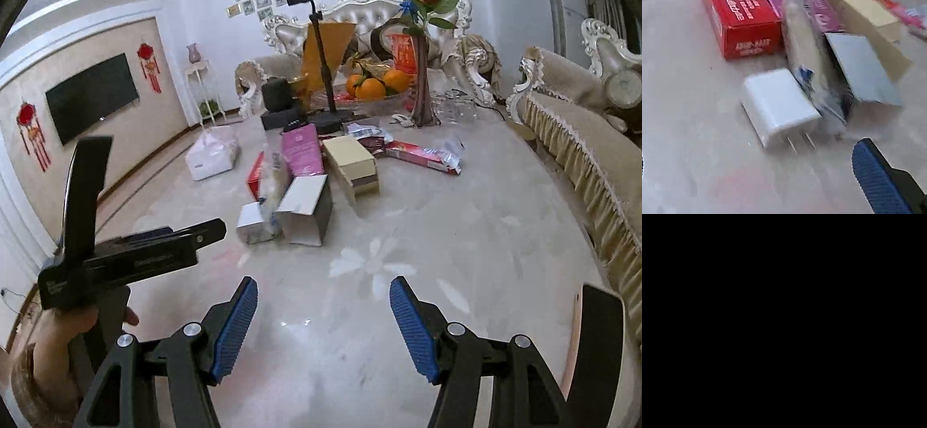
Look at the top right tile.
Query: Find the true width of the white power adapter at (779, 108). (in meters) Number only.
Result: 0.039
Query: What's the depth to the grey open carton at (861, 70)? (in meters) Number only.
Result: 0.177
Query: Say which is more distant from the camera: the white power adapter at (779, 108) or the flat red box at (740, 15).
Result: flat red box
